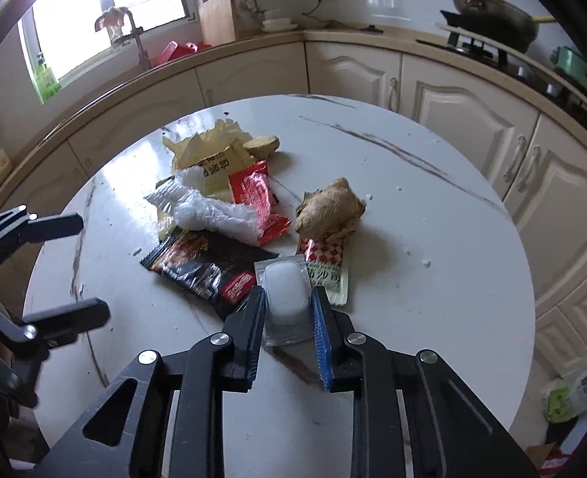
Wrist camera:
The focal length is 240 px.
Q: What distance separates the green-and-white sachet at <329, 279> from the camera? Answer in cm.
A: 13.2 cm
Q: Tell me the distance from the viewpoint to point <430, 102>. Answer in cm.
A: 49.8 cm
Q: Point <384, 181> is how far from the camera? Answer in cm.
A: 18.6 cm
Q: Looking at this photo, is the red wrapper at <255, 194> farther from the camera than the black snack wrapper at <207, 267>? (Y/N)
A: Y
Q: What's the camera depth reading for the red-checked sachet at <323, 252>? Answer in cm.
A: 14.0 cm
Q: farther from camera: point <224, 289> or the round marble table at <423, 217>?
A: the round marble table at <423, 217>
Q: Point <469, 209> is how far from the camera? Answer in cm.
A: 15.6 cm
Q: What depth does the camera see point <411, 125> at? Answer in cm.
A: 24.9 cm
